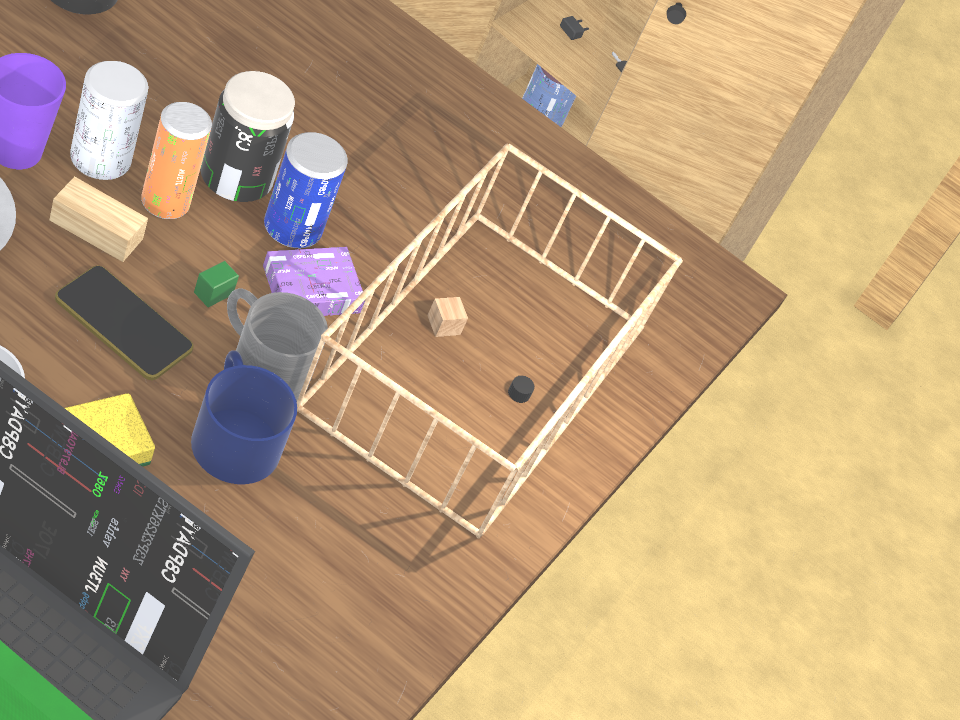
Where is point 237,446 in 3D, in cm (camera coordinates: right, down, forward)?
(-23.3, 8.3, 185.2)

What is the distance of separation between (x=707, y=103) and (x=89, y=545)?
138.4 cm

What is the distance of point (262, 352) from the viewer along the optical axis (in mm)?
1909

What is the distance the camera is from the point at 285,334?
2000 mm

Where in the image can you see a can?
[108, 119]

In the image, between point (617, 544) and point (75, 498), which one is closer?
point (75, 498)

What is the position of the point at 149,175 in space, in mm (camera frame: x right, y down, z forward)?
(-350, -196, 2045)

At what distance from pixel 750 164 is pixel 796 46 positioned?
229 millimetres

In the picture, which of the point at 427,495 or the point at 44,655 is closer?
the point at 44,655

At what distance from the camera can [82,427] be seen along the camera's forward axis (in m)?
1.64

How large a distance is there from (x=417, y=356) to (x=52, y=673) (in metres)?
0.55

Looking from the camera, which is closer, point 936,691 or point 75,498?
point 75,498

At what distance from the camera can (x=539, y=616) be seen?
2697 mm

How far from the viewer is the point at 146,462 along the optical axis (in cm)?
187.8

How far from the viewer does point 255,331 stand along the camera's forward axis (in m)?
1.99

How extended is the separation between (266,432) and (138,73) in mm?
410

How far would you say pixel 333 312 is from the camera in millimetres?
2064

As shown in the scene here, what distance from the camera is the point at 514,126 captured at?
233.4 cm
